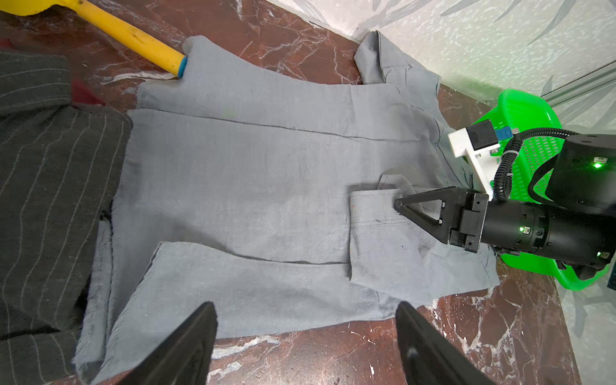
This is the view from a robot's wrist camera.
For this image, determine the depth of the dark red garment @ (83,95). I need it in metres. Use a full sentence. From the lens, the dark red garment @ (83,95) is about 0.211 m away.
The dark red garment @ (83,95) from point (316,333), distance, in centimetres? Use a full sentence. Taking depth into account, the dark red garment @ (83,95) and point (316,333) are 34.8 cm apart.
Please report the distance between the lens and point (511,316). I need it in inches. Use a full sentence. From where the picture was taken, point (511,316) is about 17.3 in away.
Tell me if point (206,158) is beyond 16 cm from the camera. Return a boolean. true
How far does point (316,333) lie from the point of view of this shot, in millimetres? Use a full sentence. The range from the camera to point (316,333) is 271 mm.
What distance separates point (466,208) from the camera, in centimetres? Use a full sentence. Measured from the camera, point (466,208) is 26.3 cm away.
